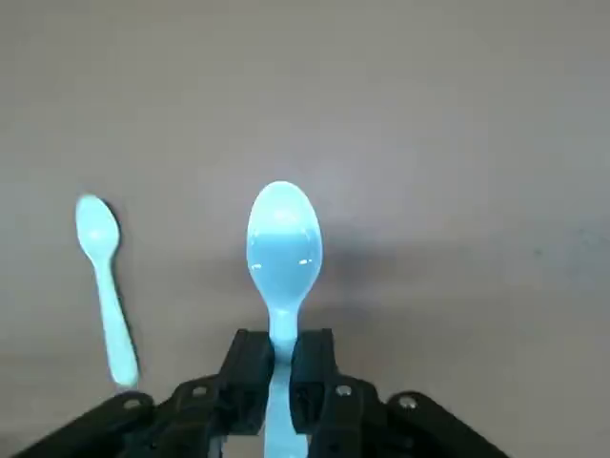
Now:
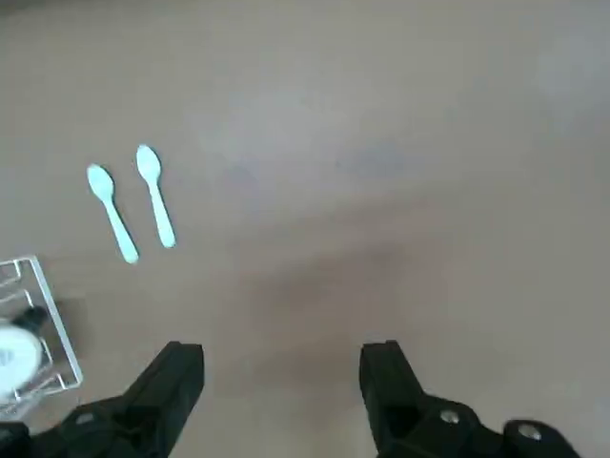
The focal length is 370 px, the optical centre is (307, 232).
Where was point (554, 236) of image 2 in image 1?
out of view
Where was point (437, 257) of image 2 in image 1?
out of view
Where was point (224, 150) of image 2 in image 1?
[329, 198]
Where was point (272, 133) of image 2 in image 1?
[423, 179]
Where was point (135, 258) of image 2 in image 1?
[129, 373]
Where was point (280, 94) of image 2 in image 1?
[449, 113]
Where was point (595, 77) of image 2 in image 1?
out of view
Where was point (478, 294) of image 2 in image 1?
out of view
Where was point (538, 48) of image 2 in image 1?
out of view
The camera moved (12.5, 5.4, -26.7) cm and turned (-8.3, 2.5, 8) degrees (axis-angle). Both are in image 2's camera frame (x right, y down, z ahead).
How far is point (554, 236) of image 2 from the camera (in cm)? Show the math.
Match in image 1: out of view, so can't triangulate
Depth ~ 60.0 cm
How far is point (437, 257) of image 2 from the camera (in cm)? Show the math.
Match in image 1: out of view, so can't triangulate
Depth ~ 60.2 cm
